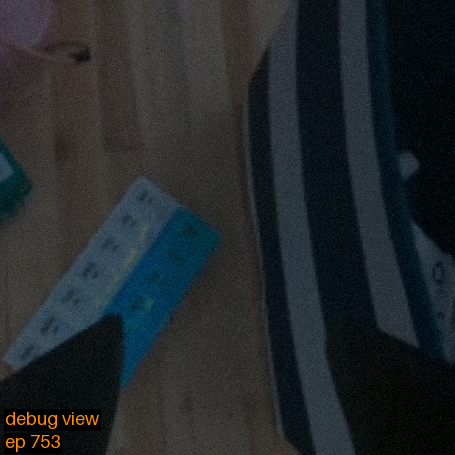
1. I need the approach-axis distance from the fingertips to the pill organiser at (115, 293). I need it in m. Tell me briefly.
Estimated 0.243 m.
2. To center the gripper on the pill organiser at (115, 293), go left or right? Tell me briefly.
Going by the photo, left.
